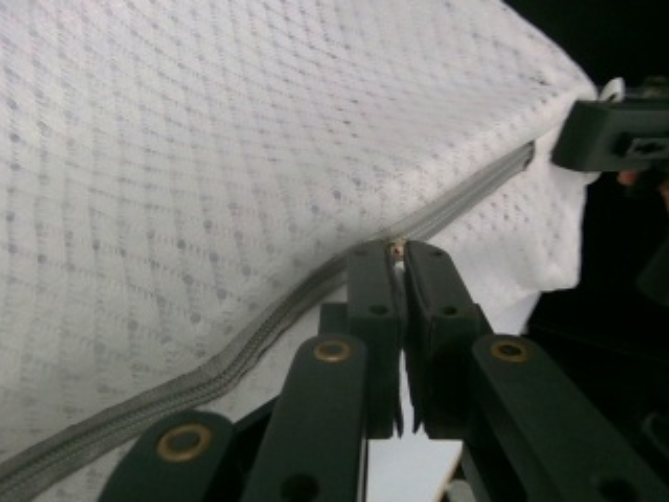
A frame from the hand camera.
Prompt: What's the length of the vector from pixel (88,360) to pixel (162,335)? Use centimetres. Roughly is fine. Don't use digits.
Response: Two centimetres.

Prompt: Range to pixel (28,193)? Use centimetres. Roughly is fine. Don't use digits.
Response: Eleven centimetres.

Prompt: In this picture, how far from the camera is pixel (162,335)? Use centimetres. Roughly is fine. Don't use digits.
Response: Ten centimetres.

